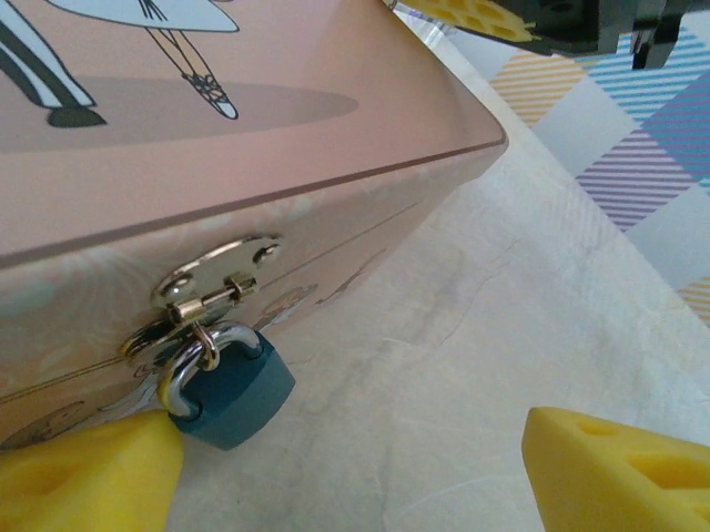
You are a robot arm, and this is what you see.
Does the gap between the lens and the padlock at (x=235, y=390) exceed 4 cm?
yes
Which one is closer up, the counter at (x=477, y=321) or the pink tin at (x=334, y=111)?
the pink tin
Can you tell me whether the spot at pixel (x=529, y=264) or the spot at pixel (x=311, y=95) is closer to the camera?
the spot at pixel (x=311, y=95)
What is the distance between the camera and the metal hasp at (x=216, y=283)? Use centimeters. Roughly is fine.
roughly 7 cm
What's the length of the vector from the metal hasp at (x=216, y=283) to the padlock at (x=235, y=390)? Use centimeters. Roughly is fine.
roughly 3 cm
